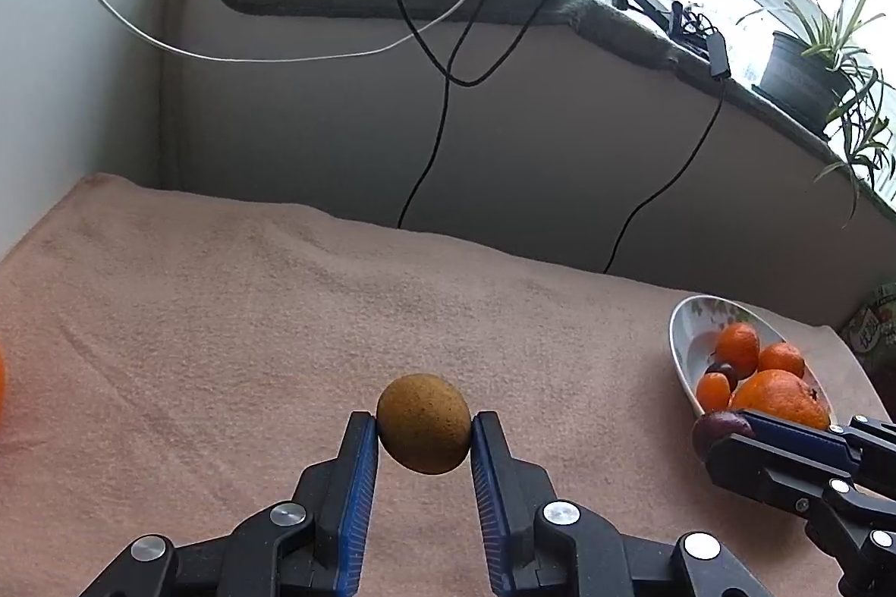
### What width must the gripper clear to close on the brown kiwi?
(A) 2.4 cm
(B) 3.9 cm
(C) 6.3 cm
(A) 2.4 cm

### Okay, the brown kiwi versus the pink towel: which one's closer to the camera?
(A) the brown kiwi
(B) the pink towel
(A) the brown kiwi

